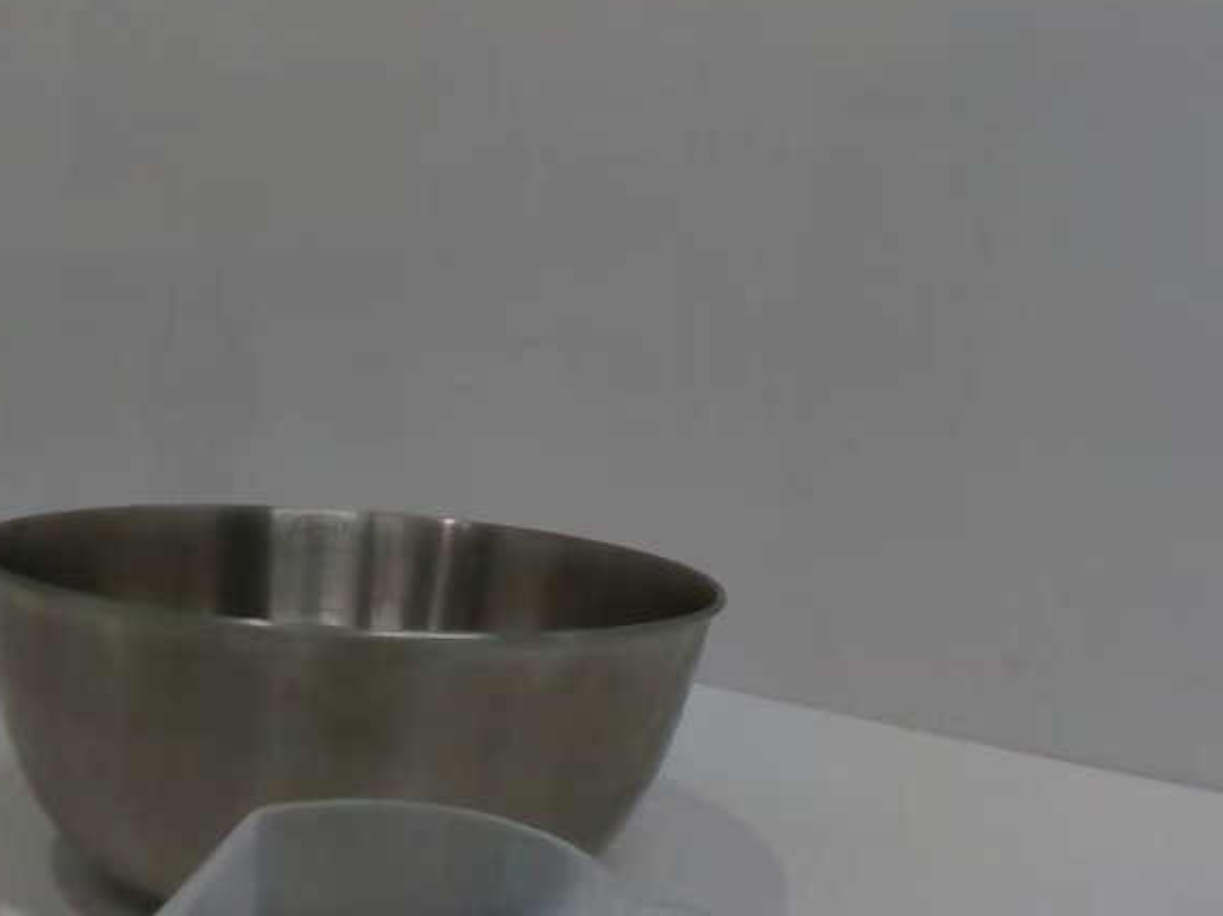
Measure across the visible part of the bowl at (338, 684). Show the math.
Physical size: about 19.9 cm
Opposite edges: (5, 716), (703, 644)
Size in the image = sqrt((703 - 5)^2 + (716 - 644)^2) = 702 px
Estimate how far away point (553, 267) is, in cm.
68.1
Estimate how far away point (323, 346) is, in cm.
74.9
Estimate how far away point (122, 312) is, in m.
0.813
